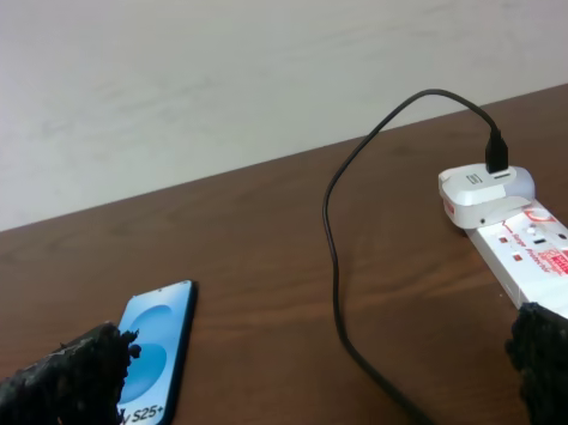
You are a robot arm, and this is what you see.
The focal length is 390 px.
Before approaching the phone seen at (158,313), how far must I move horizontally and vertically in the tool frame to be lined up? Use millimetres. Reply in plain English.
You'd move 144 mm left and 178 mm down.
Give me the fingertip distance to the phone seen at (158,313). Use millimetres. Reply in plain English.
Distance is 323 mm.
